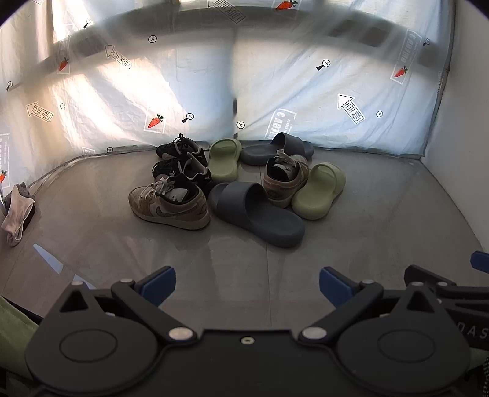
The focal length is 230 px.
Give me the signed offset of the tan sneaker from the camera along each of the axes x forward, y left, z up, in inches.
(19.2, 6.8, 0.6)
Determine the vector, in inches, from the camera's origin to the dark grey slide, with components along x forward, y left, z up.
(21.2, -1.1, -0.2)
